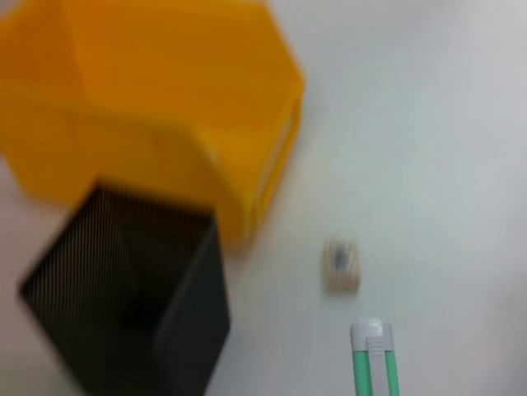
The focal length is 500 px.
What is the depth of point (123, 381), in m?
0.27
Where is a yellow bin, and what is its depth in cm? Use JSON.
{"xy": [165, 107], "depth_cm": 45.9}
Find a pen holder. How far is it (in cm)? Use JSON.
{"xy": [132, 288], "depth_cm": 32.2}
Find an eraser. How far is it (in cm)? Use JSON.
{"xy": [342, 264], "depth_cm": 34.8}
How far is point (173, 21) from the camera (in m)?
0.40
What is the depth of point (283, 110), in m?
0.38
